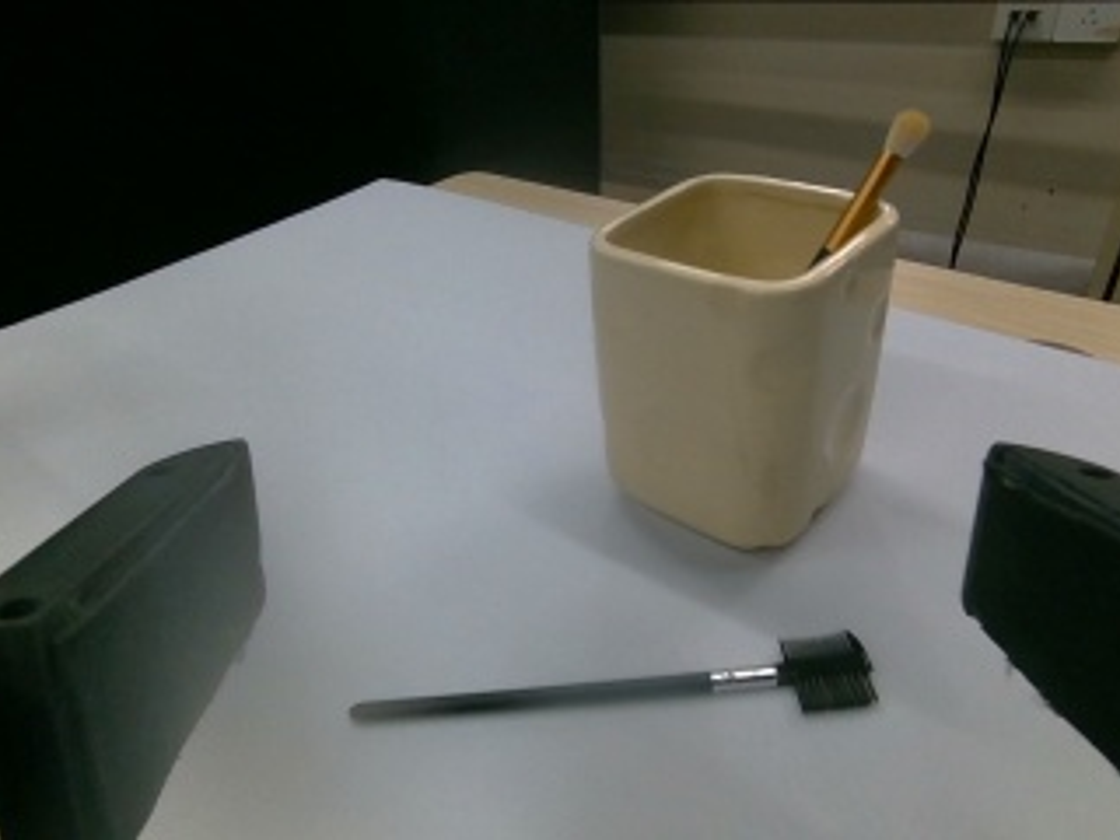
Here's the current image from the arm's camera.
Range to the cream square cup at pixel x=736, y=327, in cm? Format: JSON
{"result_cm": 22.1}

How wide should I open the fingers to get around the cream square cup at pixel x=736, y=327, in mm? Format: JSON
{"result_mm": 97}

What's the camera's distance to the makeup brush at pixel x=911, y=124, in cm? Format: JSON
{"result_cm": 23.7}

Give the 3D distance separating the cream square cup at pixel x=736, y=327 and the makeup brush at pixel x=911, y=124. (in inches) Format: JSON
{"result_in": 3.5}

